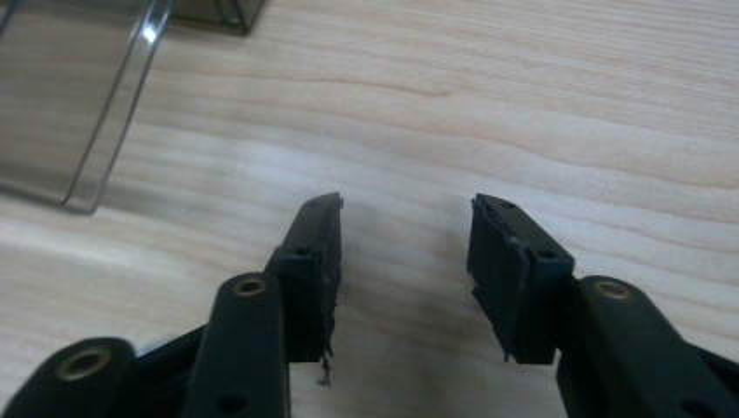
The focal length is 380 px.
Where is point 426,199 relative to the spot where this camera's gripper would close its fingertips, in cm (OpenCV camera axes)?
(0.9, -0.9, 0.6)

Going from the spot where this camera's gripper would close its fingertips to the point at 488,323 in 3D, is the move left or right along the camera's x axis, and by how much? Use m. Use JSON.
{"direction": "right", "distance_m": 0.025}

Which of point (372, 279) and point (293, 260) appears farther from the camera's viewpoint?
point (372, 279)

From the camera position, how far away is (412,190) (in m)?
0.120

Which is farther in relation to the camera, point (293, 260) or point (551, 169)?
point (551, 169)

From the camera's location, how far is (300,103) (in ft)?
0.431

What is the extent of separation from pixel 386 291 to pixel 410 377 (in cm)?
2.3

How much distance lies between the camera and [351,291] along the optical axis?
10.8 centimetres

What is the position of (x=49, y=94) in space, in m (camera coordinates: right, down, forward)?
(-0.113, -0.040, 0.133)

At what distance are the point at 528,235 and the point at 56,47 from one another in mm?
175

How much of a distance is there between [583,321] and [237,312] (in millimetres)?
57

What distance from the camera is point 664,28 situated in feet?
0.476

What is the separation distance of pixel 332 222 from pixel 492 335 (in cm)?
5.7

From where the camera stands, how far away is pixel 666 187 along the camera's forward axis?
12.1cm

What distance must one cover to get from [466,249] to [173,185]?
3.68 inches

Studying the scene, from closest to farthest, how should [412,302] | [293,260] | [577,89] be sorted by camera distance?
[293,260] → [412,302] → [577,89]

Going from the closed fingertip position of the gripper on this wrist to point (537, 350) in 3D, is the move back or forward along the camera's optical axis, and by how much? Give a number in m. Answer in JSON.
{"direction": "back", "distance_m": 0.039}

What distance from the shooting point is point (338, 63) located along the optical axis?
0.452 ft

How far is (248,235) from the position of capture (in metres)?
0.114

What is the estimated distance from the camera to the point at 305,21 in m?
0.145

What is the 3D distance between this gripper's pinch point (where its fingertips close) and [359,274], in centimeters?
1.7

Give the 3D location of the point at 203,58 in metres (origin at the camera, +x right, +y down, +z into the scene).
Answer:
(-0.061, -0.055, 0.139)

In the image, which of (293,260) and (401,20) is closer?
(293,260)

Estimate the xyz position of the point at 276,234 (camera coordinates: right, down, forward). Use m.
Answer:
(-0.028, 0.008, 0.114)

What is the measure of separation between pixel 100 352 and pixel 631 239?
13.3 cm

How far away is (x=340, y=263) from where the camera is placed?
4.25 inches

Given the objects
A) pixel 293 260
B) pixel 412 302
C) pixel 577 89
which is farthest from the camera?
pixel 577 89
